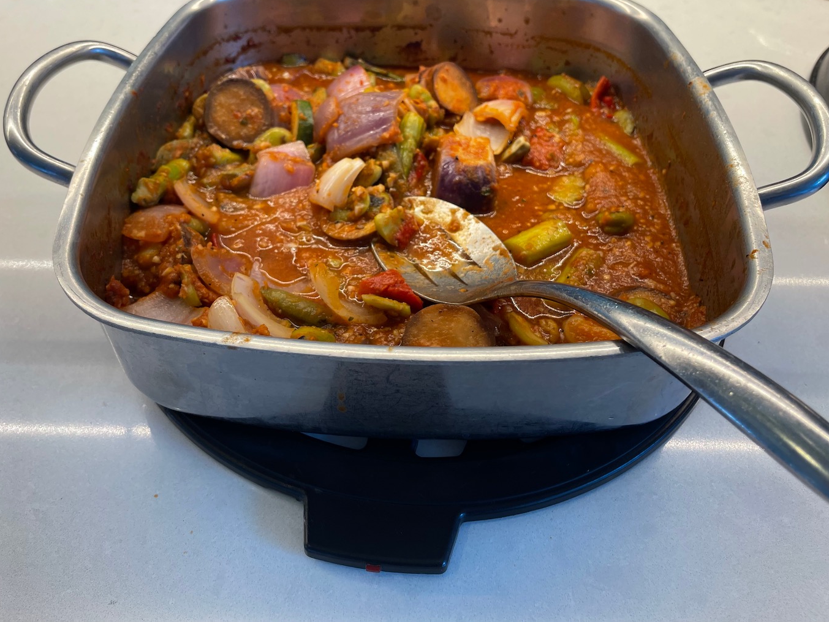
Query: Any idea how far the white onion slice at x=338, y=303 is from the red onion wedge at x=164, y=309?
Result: 0.070 metres.
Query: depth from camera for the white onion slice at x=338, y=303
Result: 0.347 metres.
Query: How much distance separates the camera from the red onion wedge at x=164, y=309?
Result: 0.343 metres.
